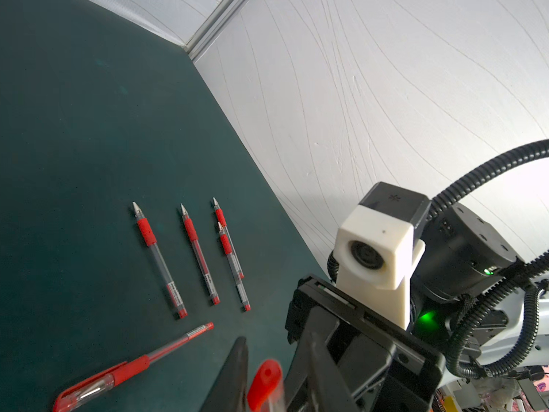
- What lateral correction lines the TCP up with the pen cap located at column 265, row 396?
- 0.4cm to the left
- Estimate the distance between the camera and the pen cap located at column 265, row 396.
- 7.4cm
